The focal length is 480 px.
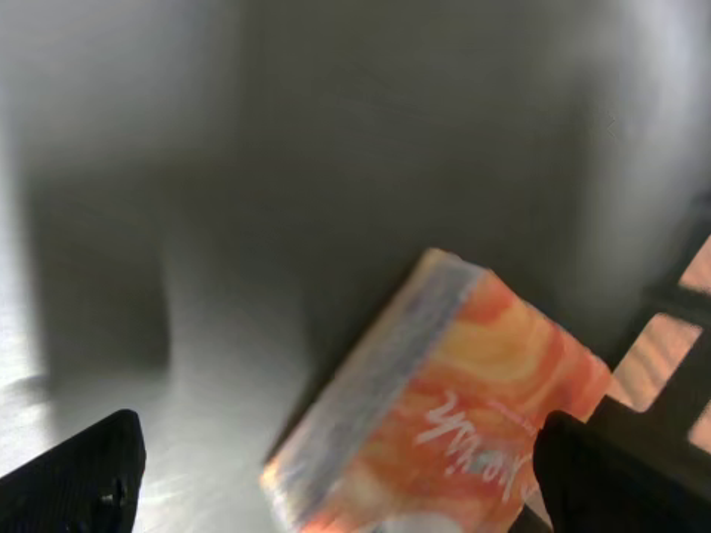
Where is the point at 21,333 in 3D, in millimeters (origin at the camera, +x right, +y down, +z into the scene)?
(-71, 14, 99)

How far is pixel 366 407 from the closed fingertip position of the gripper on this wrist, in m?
0.015

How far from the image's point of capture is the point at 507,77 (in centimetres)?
12.4

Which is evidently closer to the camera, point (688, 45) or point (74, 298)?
point (74, 298)

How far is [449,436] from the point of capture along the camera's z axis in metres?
0.105

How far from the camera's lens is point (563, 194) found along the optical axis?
0.441 ft

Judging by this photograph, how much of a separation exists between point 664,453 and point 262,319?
98mm

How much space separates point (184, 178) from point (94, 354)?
4.4 cm

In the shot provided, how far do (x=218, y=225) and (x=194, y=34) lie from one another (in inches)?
1.60

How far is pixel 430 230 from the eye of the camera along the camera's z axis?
12.4 centimetres

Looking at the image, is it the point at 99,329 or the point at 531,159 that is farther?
the point at 531,159

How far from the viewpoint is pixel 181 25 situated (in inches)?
3.90

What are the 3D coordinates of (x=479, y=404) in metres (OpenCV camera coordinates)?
(0.027, 0.030, 0.106)

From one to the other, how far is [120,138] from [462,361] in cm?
8.7

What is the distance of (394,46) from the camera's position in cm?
11.4

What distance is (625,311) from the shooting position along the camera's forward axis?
147 mm

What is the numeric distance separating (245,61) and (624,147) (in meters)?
0.104

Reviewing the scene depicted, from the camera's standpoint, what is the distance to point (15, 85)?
3.61 inches

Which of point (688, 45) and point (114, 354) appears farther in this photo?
point (688, 45)

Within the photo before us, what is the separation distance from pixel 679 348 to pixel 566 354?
1.37 inches

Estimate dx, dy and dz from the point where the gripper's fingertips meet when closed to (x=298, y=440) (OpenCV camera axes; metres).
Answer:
(-0.010, 0.009, 0.023)

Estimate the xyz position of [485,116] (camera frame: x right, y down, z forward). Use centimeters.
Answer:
(3.3, -3.8, 12.4)

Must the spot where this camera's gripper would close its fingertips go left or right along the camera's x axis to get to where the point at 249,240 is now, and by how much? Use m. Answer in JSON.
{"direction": "left", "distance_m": 0.020}

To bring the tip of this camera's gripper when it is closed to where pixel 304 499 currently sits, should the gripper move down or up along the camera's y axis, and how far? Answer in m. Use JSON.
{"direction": "down", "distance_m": 0.019}

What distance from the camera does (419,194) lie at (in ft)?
0.400
